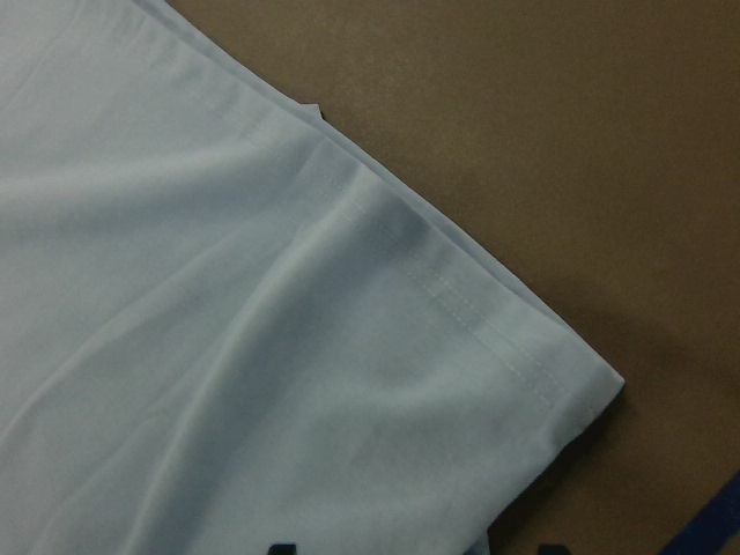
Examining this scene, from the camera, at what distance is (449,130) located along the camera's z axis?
217 mm

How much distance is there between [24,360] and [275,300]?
145mm

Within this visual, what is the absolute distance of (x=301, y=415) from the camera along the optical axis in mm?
208

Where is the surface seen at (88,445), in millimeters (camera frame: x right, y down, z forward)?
(-128, 77, 242)

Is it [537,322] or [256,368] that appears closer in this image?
[537,322]

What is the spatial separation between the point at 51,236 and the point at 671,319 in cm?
28.9

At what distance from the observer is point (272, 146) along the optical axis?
0.24 metres

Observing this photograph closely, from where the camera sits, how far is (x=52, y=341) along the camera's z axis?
265mm

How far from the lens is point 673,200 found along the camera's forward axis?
0.18 m

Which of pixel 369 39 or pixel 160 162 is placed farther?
pixel 160 162

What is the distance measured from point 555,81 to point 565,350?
104 mm

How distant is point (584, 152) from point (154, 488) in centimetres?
21.7

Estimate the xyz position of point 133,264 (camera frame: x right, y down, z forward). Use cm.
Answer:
(-11.5, -0.6, 25.8)

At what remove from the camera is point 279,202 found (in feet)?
0.77

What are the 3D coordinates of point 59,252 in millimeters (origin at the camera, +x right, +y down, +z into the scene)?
(-162, -12, 277)

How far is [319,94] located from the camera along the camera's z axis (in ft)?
0.80

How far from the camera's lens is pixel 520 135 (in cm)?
20.5

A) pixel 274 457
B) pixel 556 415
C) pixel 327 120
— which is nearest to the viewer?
pixel 556 415

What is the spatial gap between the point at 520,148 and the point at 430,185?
0.04 meters

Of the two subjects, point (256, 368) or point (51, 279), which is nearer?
point (256, 368)

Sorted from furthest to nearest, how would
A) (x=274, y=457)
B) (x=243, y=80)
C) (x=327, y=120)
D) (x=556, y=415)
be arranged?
(x=243, y=80) > (x=327, y=120) > (x=274, y=457) > (x=556, y=415)

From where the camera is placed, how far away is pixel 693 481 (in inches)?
6.27

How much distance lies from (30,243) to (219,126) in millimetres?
126
